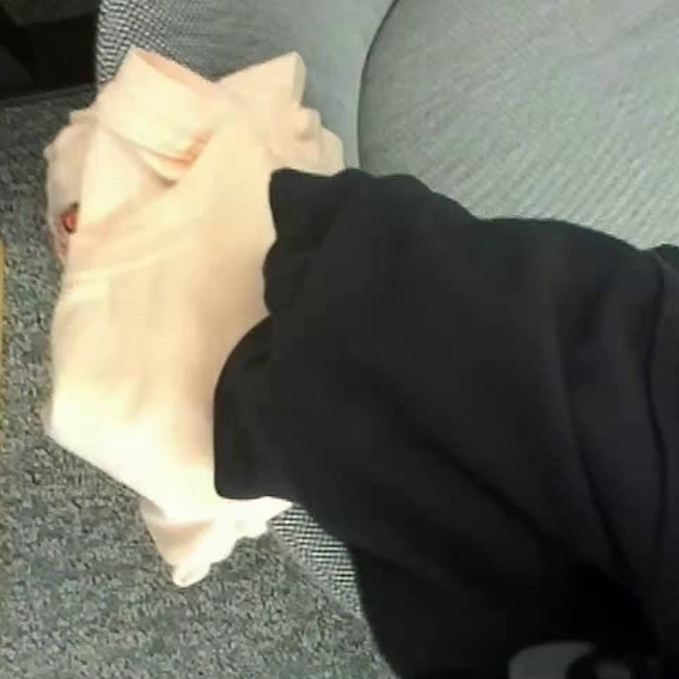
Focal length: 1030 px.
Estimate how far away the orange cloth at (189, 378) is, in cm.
37.0
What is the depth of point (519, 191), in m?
0.72
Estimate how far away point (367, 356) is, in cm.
15.2
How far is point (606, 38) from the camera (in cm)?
71.4
